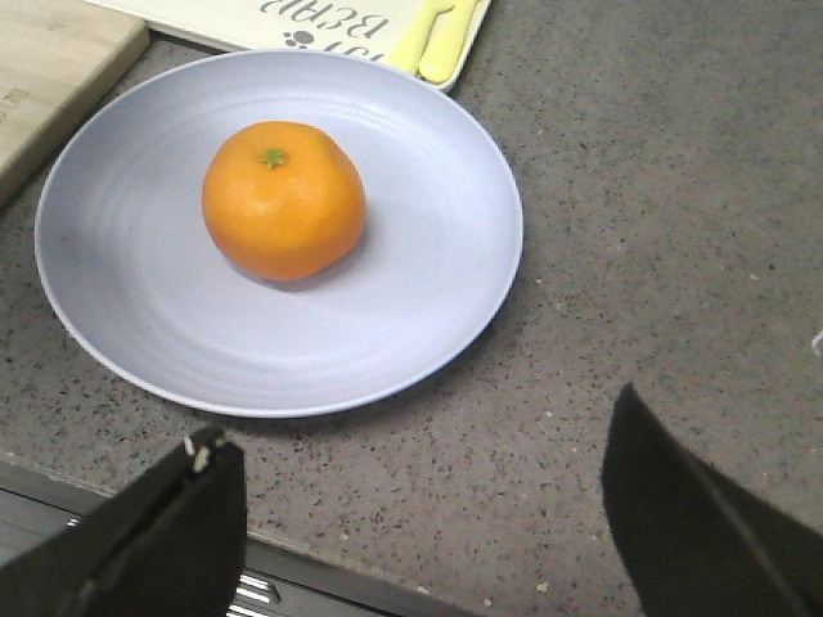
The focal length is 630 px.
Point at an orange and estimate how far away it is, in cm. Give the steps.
Position in the image: (284, 198)
Endpoints: (246, 127), (318, 271)
Apparent size = sqrt((318 - 246)^2 + (271 - 127)^2) = 161 px
Actual size: about 7.2 cm
Distance = focal length * actual size / apparent size = 630 * 7.2 / 161 = 28.2 cm
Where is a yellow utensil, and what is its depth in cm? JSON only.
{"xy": [406, 54], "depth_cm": 41.2}
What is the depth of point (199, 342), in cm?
29.1
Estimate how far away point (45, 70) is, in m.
0.36
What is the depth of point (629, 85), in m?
0.43
